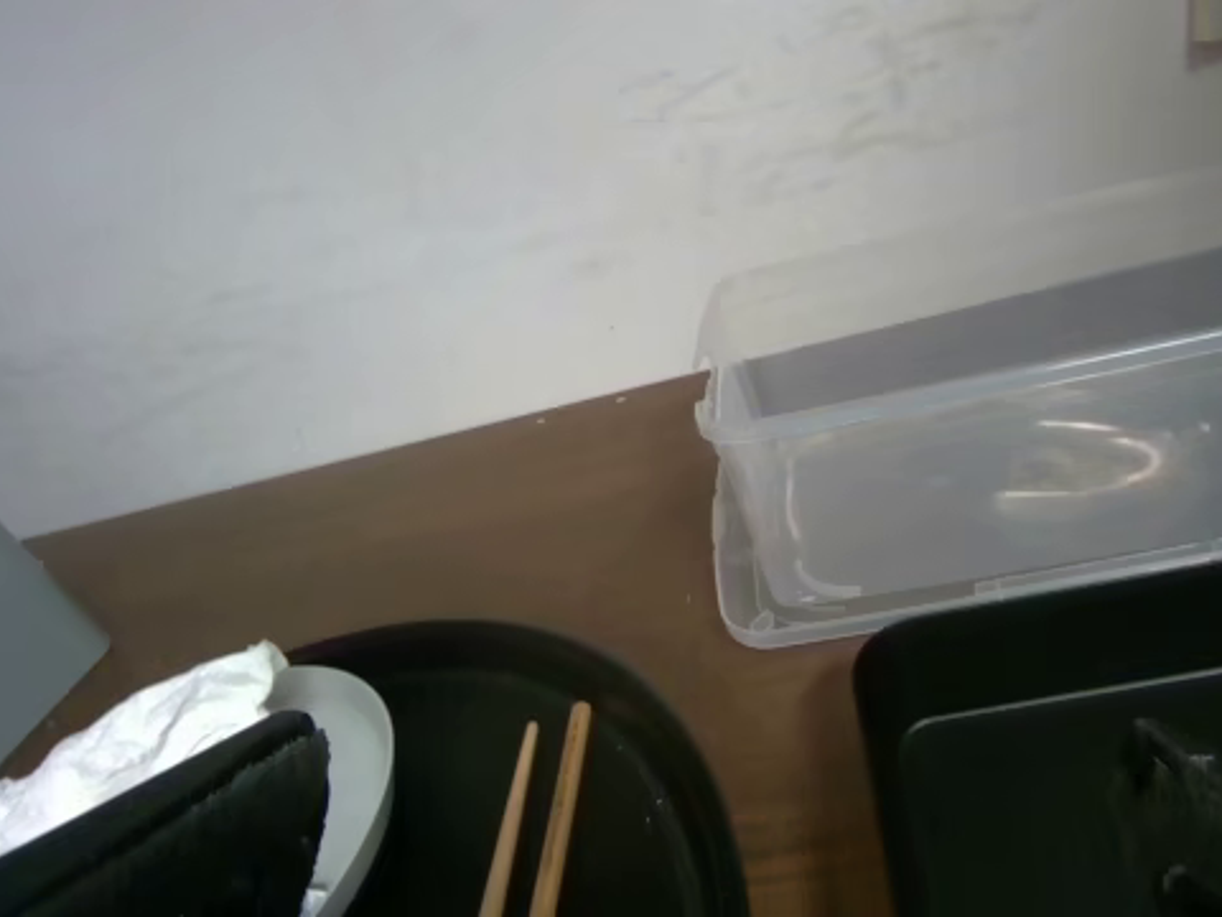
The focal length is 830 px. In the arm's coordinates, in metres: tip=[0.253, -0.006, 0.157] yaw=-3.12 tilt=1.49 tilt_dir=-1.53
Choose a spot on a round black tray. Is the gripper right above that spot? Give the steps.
Round black tray: pixel (469, 676)
Going straight down, the gripper lands: below the image
Offset right in the image: about -0.158 m
Offset up in the image: about 0.213 m
Image right, in the arm's axes = (cos(yaw), sin(yaw)) = (cos(-3.12), sin(-3.12)) = (-1.000, -0.022)
Image up, in the arm's axes = (-sin(yaw), cos(yaw)) = (0.022, -1.000)
Move = offset right * image right + offset up * image up = -0.158 * (-1.000, -0.022) + 0.213 * (0.022, -1.000) = (0.163, -0.210) m
Target = tip + move = (0.253, -0.006) + (0.163, -0.210) = (0.416, -0.216) m
Distance to move = sqrt(0.163^2 + (-0.210)^2) = 0.266 m
Lined up (within 0.02 m)? 0.266 >= 0.02, so no
